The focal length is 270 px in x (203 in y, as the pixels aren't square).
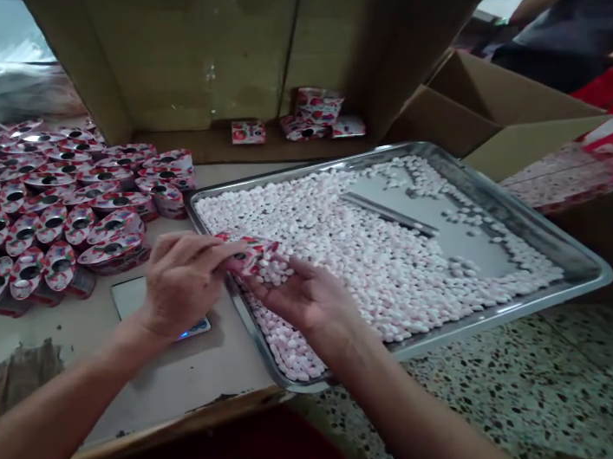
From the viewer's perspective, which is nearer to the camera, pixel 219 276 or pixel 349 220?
pixel 219 276

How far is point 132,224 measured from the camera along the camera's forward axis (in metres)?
0.350

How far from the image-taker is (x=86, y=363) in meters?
0.195

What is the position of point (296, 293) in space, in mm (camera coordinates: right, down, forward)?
(-13, 101, 324)

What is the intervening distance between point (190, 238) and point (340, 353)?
0.655ft

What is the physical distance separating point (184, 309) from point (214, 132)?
52.8 cm

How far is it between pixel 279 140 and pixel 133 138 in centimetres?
31.9

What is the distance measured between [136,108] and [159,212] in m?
0.318

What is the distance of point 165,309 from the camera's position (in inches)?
8.99

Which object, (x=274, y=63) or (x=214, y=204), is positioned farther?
(x=274, y=63)

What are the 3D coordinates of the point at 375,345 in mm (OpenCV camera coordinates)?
(62, 145, 274)

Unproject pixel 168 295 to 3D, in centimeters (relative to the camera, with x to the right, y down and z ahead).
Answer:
(-12.5, 8.1, 22.4)

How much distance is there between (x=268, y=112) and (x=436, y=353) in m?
1.297

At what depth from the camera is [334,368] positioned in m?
0.263

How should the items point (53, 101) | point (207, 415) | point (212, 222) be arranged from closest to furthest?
point (207, 415)
point (212, 222)
point (53, 101)

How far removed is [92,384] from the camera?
186 millimetres

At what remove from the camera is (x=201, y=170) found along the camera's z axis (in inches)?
19.87

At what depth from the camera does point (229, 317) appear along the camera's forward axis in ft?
1.152

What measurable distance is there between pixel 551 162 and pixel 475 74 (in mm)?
1835

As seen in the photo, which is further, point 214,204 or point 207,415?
point 214,204

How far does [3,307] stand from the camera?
9.47 inches

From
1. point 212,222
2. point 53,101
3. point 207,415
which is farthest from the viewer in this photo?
point 53,101

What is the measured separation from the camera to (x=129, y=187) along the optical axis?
41.9cm
